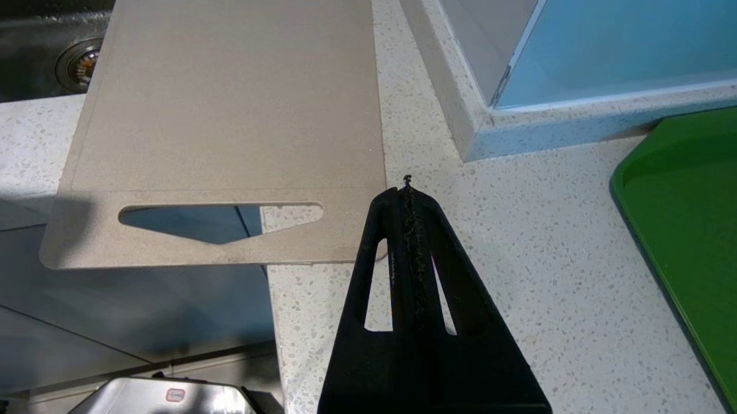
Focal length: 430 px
Q: Depth-wise, which is further back, the surface at (311, 390) or the green tray at (718, 243)? Answer in a sentence.
A: I think the green tray at (718, 243).
Q: Check whether the distance from the camera to the surface at (466, 192) exceeds 14 cm. Yes or no?
A: Yes.
Q: Which one is closer up, the surface at (132, 170) or the surface at (294, 409)? Tell me briefly.
A: The surface at (294, 409).
Q: Now find how far the surface at (294, 409) is from the surface at (540, 90). (Unit: cm) Tell me briefly.
A: 27.4 cm or so.
Q: Estimate the true distance between the green tray at (718, 243) and the surface at (466, 192). (Unit: cm) Tell me briefly.
A: Just about 19.7 cm.
Q: How far is the surface at (685, 324) from where the picture was taken in cm? Tell me briefly.
A: 29.9 cm from the camera.
